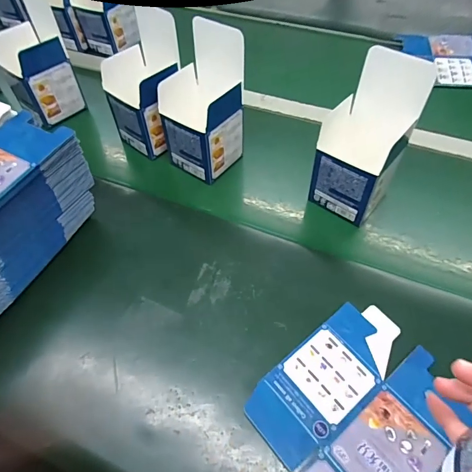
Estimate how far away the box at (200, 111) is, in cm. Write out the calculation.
Opposite edges: (201, 16), (199, 178)
Actual size ≈ 22.0 cm
Size in pixels = √((201 − 199)² + (178 − 16)²) = 162 px
Focal length ≈ 370 px
Depth = focal length × actual size ÷ size in pixels = 370 × 22.0 ÷ 162 = 50.2 cm
